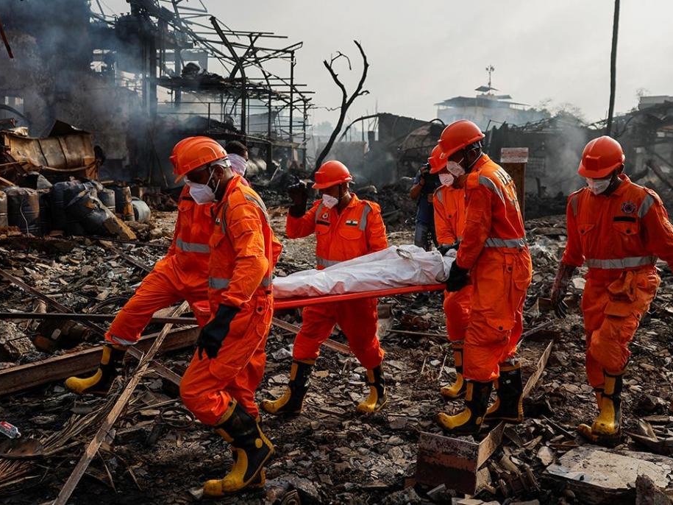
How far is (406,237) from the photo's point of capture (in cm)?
1355

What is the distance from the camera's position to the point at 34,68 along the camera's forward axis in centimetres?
2114

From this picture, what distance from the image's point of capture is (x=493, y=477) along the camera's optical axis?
3.32 m

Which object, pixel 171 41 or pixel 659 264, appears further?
pixel 171 41

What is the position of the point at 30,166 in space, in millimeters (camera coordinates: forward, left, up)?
(13456, 7248, 2031)

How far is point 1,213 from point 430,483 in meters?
9.54

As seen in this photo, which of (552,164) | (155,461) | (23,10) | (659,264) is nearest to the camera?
(155,461)

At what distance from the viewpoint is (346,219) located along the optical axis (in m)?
4.29

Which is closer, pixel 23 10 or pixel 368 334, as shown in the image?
pixel 368 334

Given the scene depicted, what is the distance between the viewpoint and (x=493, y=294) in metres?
3.56

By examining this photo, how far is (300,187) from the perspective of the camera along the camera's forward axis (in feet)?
13.3

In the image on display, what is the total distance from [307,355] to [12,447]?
1922 millimetres

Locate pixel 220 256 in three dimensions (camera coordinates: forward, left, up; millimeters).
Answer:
(3113, 638, -22)

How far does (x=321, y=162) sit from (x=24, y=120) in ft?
36.8

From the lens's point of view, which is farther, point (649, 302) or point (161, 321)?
point (161, 321)

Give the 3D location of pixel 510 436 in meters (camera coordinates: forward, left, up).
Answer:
(3.76, -1.16, -1.22)

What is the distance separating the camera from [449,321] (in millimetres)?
4354

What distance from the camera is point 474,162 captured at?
3813 mm

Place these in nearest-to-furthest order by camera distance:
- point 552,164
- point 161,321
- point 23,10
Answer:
point 161,321, point 23,10, point 552,164

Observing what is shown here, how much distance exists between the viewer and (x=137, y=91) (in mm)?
23642

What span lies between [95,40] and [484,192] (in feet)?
76.5

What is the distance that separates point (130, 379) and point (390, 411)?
197 centimetres

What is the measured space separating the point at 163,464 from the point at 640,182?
20324mm
